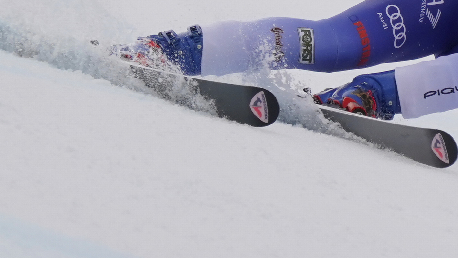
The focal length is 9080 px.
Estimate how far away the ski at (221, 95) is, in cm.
2158.1
